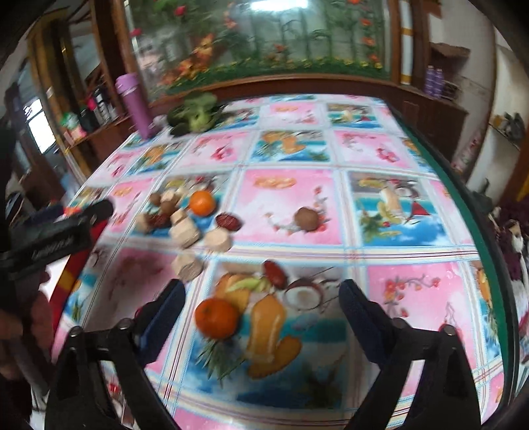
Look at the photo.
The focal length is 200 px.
The purple cylinder at 127,84 has a depth from the camera of 36.3 cm.
To grasp the brown fruit at 305,218, the gripper must open about 2.6 cm.
